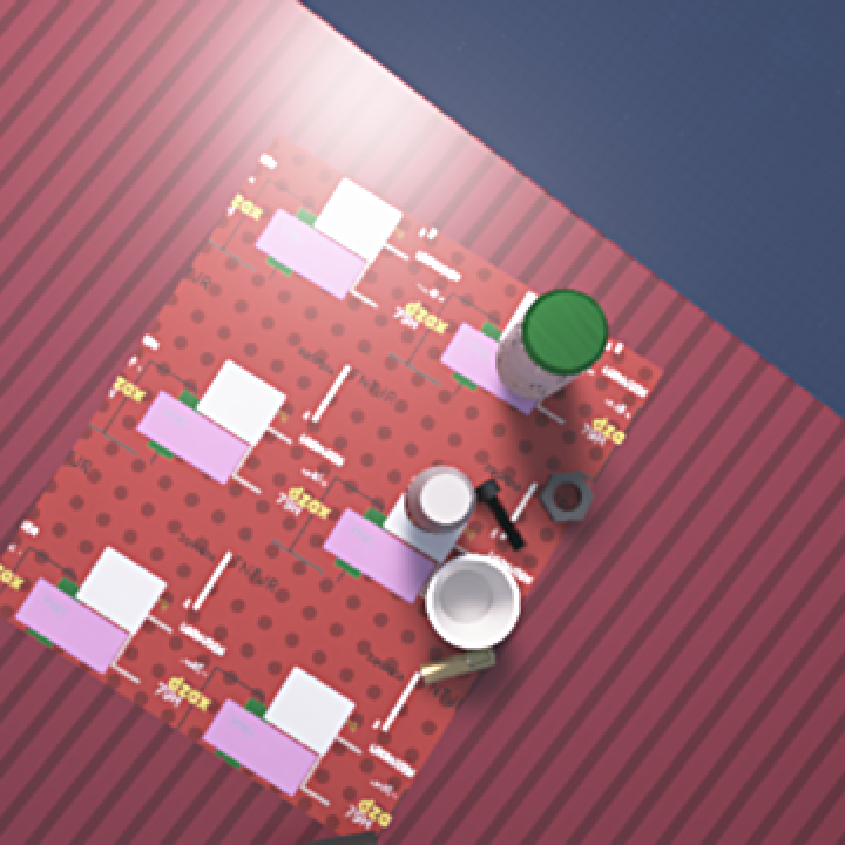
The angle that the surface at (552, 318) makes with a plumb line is 90 deg.
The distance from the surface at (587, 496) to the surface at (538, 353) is 0.152 metres.
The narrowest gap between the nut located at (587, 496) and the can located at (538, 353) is 0.054 metres.
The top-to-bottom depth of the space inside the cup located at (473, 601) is 0.048 metres.
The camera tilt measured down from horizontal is 84 deg.
